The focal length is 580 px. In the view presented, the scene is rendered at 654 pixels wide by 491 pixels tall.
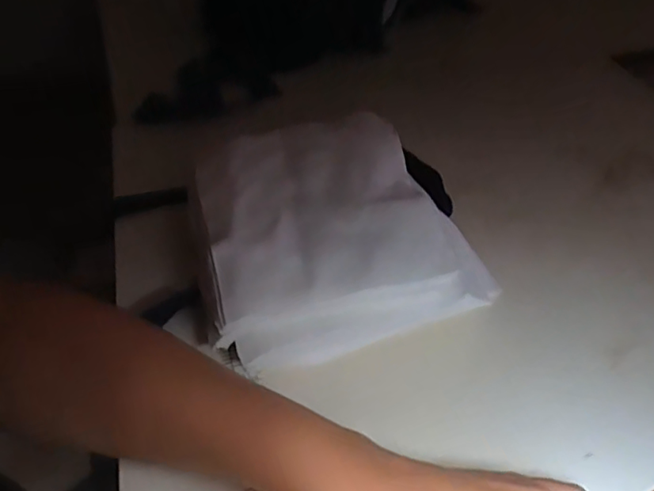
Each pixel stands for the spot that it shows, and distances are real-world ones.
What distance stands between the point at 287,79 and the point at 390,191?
0.30 metres

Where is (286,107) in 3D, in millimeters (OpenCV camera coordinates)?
(-45, -151, 631)

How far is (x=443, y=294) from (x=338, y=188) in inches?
4.06

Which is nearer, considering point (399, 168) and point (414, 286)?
point (414, 286)

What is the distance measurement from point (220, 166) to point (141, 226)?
0.09 metres

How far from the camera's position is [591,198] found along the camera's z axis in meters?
0.46

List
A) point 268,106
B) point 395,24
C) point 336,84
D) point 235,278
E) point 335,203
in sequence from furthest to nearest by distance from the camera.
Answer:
point 395,24 > point 336,84 > point 268,106 > point 335,203 > point 235,278

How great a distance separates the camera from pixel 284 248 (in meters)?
0.36

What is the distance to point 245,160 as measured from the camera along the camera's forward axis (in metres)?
0.42

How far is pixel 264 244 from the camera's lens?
0.36 metres

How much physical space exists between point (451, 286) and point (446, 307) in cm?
1.5

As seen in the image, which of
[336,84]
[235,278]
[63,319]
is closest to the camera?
[63,319]

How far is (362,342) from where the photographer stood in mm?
362

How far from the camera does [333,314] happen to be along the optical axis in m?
0.34

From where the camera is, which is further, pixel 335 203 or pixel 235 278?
pixel 335 203

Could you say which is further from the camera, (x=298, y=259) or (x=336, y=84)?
(x=336, y=84)

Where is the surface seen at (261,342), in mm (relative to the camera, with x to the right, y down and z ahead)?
(-39, 57, 341)

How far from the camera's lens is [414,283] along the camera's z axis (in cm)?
34.0

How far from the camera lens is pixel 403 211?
374mm

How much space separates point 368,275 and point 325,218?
5.7 cm

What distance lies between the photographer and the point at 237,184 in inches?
15.77

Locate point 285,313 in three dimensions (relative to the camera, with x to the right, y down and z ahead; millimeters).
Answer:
(-24, 39, 332)

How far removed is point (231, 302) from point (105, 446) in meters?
0.10
